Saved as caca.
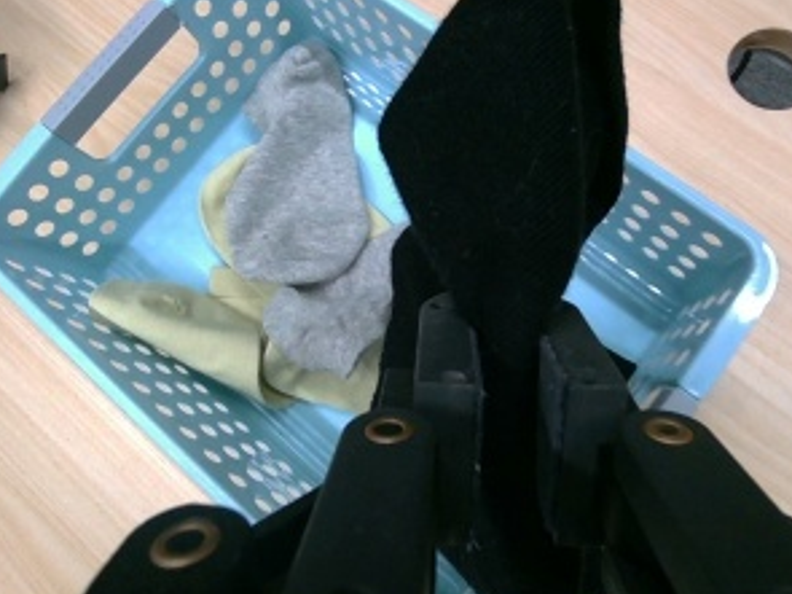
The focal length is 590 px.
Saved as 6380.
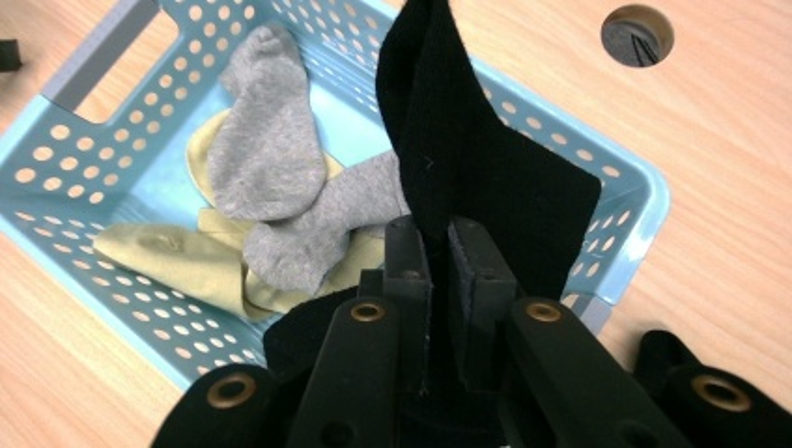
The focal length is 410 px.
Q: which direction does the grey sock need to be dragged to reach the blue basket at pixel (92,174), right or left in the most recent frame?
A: left
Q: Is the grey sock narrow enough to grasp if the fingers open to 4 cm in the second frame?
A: No
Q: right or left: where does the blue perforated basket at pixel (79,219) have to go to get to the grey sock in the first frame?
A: right
